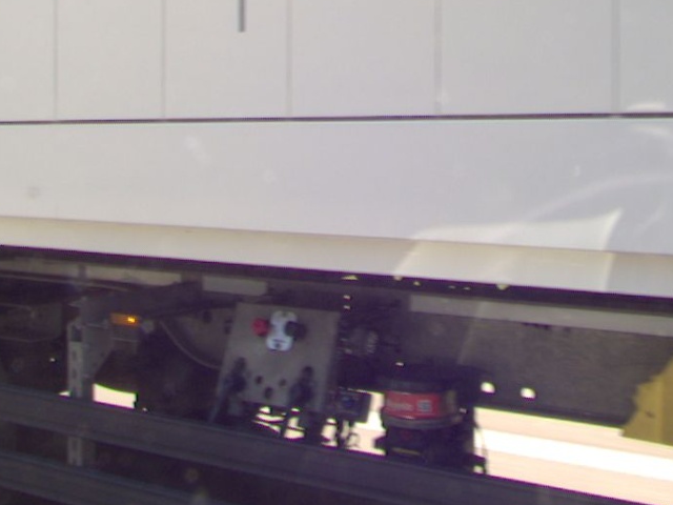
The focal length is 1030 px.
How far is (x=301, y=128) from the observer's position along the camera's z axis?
8.06 feet

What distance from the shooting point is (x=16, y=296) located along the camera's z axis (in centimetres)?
329

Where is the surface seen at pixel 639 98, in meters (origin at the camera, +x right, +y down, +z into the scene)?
(0.61, -0.30, 2.04)

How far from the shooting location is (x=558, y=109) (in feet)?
6.96

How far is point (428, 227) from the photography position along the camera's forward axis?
2309 mm

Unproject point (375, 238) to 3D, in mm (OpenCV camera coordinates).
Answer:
(93, -33, 2382)

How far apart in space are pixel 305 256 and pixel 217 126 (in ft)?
1.26

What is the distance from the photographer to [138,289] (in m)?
3.40

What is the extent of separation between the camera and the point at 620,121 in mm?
2051

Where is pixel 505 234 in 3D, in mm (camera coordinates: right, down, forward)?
(362, -39, 2211)

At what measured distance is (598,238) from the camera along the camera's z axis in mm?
2106

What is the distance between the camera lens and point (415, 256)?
94.2 inches

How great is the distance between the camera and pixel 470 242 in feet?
7.36
